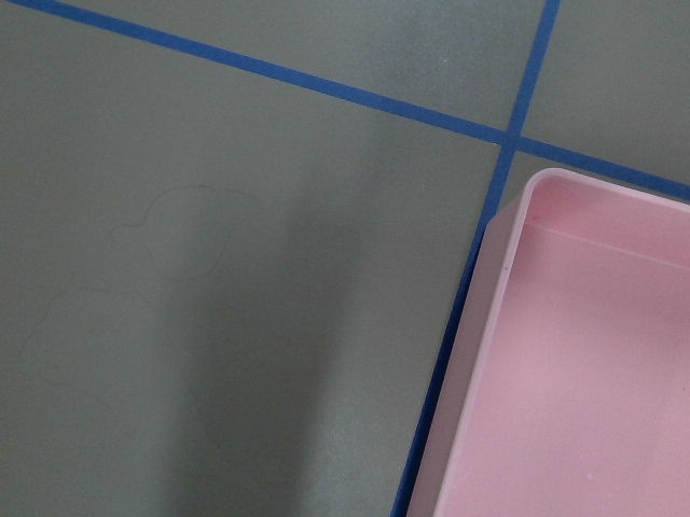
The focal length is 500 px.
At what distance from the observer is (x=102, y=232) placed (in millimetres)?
348

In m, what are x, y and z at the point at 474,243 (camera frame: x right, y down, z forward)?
(0.088, -0.009, 0.340)

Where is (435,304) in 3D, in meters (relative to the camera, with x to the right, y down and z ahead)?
(0.060, 0.032, 0.339)

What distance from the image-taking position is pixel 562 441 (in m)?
0.332

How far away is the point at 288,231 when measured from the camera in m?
0.344

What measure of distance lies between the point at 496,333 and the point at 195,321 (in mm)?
205

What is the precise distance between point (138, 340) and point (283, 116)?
185mm

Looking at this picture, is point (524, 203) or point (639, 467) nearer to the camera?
point (524, 203)

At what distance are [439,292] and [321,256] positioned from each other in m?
0.084

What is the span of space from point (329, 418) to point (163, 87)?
25.8 cm

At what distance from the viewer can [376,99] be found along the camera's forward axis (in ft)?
1.135

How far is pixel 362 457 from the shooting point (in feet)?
1.102

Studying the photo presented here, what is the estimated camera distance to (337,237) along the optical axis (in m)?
0.343

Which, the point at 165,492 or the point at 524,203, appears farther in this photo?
the point at 165,492

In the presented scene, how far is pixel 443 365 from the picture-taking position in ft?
1.107

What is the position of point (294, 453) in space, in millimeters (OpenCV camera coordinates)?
(-35, 134, 337)

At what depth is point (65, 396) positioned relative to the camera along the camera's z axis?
1.127 feet

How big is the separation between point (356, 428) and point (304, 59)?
257mm

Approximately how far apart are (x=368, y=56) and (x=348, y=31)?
23 mm

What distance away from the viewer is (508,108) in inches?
13.52

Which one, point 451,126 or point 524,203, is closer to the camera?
point 524,203
